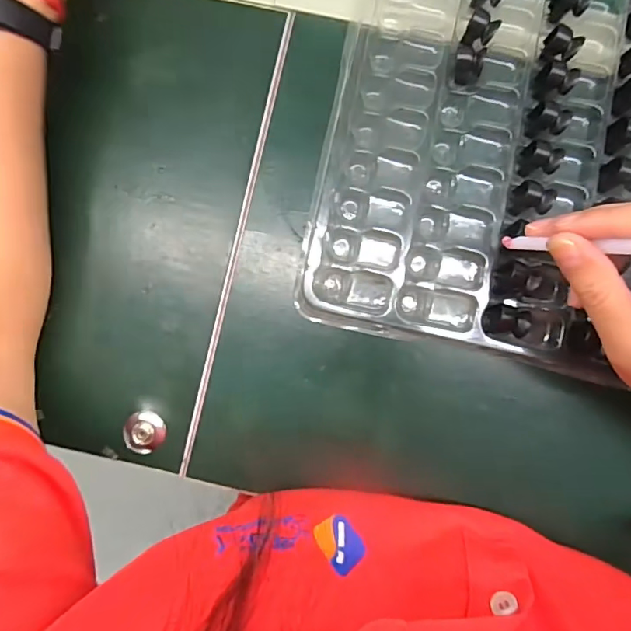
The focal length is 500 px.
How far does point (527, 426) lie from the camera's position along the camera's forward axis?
0.304 meters

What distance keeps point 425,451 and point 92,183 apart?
0.862ft

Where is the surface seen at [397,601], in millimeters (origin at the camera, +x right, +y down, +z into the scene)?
(36, 121, 221)

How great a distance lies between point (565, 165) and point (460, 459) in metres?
0.186

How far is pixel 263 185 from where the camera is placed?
31.2cm

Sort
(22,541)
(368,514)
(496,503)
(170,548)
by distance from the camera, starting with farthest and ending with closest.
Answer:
(496,503) → (368,514) → (170,548) → (22,541)

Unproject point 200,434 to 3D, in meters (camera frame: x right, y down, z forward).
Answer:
(-0.068, 0.071, 0.316)

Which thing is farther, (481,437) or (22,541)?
(481,437)

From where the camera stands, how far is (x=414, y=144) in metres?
0.288

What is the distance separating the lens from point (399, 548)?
0.819 feet

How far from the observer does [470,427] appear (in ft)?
0.987

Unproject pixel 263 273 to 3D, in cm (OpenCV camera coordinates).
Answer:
(-3.1, -2.8, 31.2)

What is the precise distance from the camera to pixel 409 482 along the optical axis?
0.295m

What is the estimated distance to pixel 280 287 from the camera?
311 millimetres

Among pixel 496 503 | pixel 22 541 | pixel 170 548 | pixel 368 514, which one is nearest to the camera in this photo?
pixel 22 541

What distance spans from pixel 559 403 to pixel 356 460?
0.427 feet

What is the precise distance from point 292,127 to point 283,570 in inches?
9.54

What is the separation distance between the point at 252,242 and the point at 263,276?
0.023 meters

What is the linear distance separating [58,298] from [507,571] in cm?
29.5

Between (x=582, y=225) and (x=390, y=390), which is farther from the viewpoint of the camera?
(x=390, y=390)

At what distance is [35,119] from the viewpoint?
0.286m

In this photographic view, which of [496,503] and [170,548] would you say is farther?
[496,503]

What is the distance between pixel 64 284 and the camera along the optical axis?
32.0 centimetres
